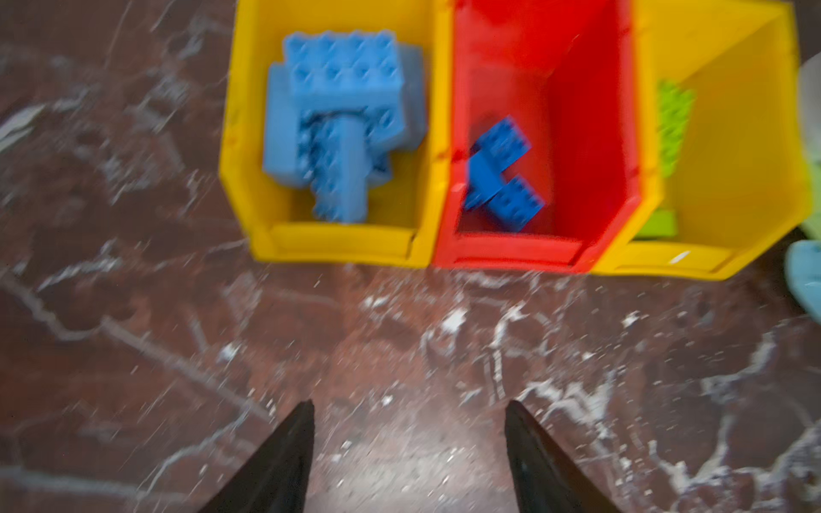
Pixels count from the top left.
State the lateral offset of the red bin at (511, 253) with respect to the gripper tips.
Just about 0.076 meters to the right.
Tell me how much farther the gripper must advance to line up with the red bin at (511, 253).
The red bin at (511, 253): 0.124 meters.
